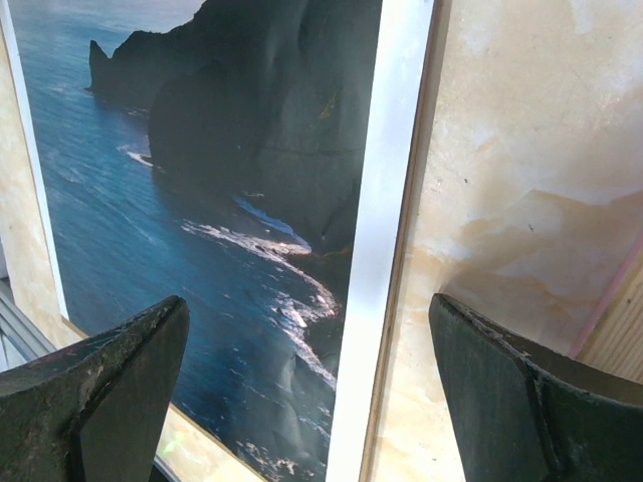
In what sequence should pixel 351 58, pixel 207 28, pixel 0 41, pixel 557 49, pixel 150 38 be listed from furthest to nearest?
pixel 0 41
pixel 150 38
pixel 207 28
pixel 351 58
pixel 557 49

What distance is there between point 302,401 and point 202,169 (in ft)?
0.39

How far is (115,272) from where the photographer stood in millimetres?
287

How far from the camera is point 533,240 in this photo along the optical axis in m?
0.12

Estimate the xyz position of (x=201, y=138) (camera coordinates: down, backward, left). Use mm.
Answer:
(-46, -196, 54)

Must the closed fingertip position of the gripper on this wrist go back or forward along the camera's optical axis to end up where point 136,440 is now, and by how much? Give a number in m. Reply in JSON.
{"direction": "back", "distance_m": 0.043}

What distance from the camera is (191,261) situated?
9.02 inches

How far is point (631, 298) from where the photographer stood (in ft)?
0.37

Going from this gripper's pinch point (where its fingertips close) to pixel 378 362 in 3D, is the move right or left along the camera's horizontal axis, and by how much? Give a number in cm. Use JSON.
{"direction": "right", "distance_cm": 2.7}

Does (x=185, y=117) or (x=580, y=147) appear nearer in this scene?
(x=580, y=147)

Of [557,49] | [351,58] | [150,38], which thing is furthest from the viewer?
[150,38]

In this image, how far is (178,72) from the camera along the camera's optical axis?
19.3 cm

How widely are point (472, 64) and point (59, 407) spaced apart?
0.412 ft

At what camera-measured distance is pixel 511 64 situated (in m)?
0.11

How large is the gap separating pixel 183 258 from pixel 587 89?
0.19 meters

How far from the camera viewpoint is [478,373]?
0.347ft

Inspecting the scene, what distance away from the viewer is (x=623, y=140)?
0.344 feet

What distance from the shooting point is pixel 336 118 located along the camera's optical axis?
15.0 cm

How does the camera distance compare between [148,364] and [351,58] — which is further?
[351,58]

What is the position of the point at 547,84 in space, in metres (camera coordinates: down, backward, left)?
(-0.040, -0.111, -0.058)

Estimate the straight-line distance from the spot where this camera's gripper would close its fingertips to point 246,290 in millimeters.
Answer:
67

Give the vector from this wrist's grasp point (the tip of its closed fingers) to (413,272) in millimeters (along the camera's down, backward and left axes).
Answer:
(-10, -3, -36)

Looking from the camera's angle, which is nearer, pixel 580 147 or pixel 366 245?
pixel 580 147

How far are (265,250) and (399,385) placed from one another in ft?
0.26

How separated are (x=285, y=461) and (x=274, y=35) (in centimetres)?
20.4

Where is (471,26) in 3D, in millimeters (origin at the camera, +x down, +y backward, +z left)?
(-58, -118, -41)

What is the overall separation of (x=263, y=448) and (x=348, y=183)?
0.538 feet
